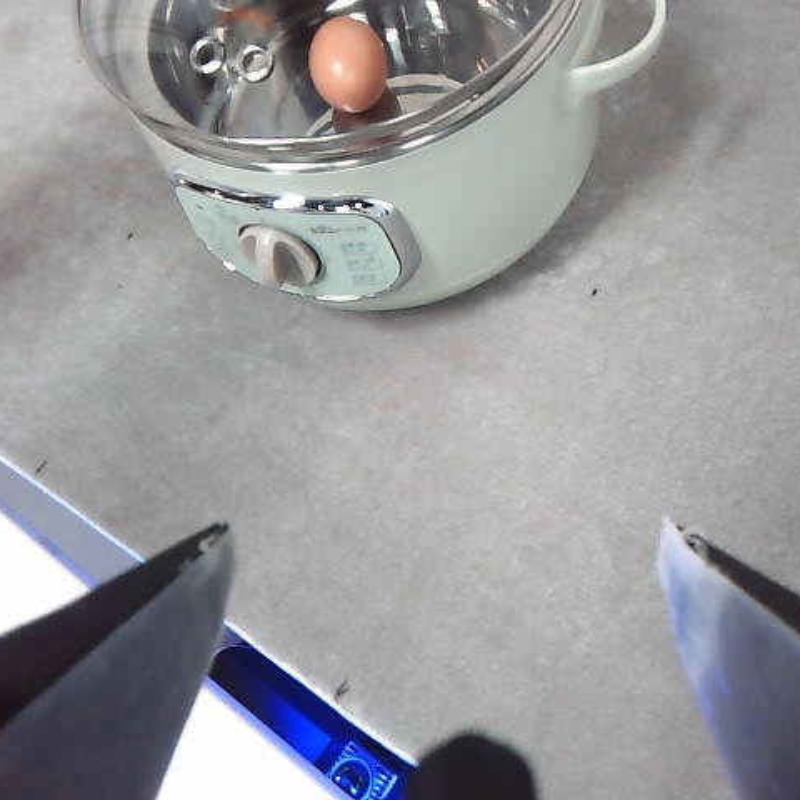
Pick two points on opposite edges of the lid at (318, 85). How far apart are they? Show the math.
True size ≈ 19.2 cm
Opposite edges: (107, 85), (519, 85)
Apparent size = 519 - 107 = 412 px
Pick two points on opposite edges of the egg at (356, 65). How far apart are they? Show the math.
True size ≈ 4.2 cm
Opposite edges: (309, 65), (387, 65)
Apparent size = 387 - 309 = 78 px
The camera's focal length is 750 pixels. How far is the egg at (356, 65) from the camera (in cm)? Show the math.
Depth = focal length · true size / apparent size = 750 · 4.2 / 78 = 40.4 cm
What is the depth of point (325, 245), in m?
0.35
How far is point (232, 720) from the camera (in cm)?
35.3
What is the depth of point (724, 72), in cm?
47.2
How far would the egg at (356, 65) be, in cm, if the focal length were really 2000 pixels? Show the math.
Depth = focal length · true size / apparent size = 2000 · 4.2 / 78 = 107.7 cm
